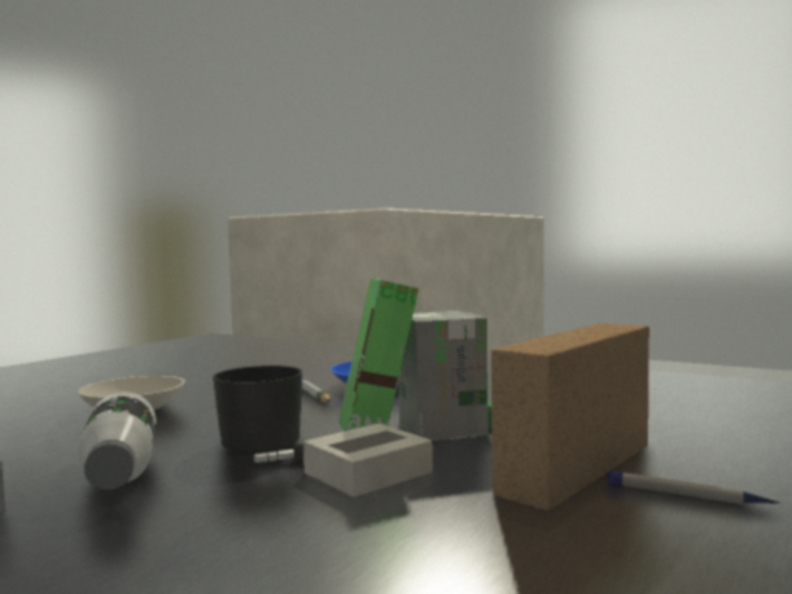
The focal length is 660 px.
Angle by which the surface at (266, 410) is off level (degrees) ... 86
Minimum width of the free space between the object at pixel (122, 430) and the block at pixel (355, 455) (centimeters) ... 11
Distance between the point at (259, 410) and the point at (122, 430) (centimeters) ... 11
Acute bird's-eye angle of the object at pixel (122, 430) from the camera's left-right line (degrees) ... 72
